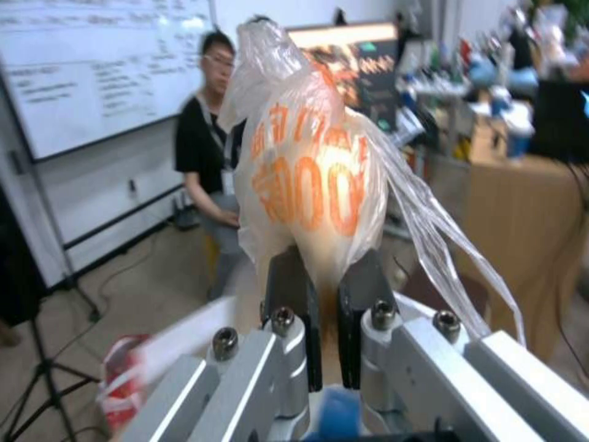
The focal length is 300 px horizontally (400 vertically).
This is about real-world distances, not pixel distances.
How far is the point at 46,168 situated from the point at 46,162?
3.3 cm

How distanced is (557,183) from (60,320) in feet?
9.253

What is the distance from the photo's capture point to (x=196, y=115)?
1683mm

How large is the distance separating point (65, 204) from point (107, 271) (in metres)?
0.482

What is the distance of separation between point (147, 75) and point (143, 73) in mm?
28

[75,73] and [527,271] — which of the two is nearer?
[527,271]

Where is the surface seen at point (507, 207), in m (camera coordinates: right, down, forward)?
(0.922, -0.052, 1.290)

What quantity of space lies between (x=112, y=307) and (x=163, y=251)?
0.564m

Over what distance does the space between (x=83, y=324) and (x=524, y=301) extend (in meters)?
2.551

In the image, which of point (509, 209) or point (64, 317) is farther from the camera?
point (64, 317)

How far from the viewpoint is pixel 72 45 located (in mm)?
1898

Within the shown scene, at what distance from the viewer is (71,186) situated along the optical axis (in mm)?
2201

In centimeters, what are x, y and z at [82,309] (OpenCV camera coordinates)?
(-148.4, 45.4, 208.2)

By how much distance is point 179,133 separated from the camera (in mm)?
1659

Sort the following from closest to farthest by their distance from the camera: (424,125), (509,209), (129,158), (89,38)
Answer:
(509,209) < (424,125) < (89,38) < (129,158)

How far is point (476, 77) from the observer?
227.8cm

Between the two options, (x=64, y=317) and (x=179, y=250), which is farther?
(x=179, y=250)

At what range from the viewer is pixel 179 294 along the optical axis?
2.127 meters

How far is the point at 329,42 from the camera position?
1.289 m

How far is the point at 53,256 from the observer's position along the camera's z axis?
2123 mm

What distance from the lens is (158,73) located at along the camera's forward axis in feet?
7.811

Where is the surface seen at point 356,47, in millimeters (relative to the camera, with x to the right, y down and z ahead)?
(273, -577, 1310)

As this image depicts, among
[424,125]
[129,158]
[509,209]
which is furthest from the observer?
[129,158]
